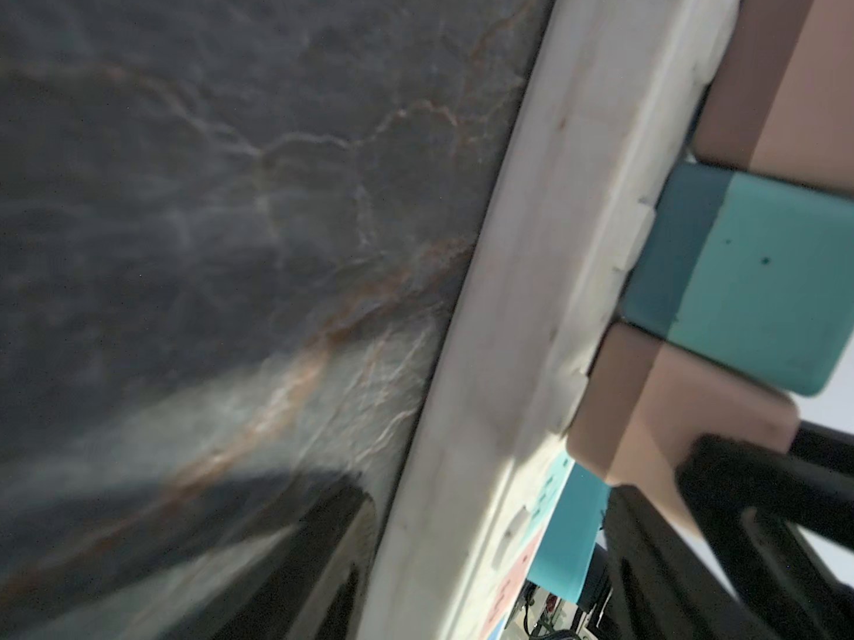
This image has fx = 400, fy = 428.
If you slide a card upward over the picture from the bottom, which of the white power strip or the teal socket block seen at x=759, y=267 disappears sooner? the teal socket block
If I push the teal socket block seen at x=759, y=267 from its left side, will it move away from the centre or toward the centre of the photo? away from the centre
